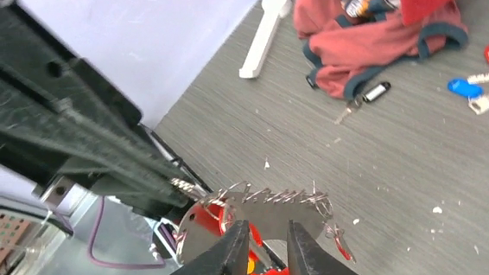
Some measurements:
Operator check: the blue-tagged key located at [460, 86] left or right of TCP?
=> Hmm, right.
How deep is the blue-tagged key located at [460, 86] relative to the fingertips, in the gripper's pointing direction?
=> Still 33.0cm.
